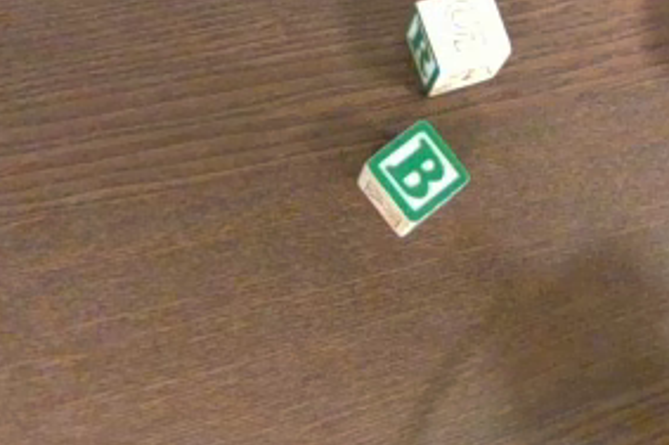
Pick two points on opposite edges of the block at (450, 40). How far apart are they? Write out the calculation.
Actual span: about 3.7 cm
Edges: (413, 53), (503, 23)
Apparent span = sqrt((503 - 413)^2 + (53 - 23)^2) = 95 px
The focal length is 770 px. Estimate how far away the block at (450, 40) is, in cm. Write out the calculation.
Distance from the camera = focal length * actual span / apparent span = 770 * 3.7 / 95 = 30.0 cm
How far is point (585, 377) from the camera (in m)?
0.33
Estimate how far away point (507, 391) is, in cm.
32.1
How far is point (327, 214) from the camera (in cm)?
31.5
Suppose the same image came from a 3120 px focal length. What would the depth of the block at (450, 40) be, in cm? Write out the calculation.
Distance from the camera = focal length * actual span / apparent span = 3120 * 3.7 / 95 = 121.5 cm
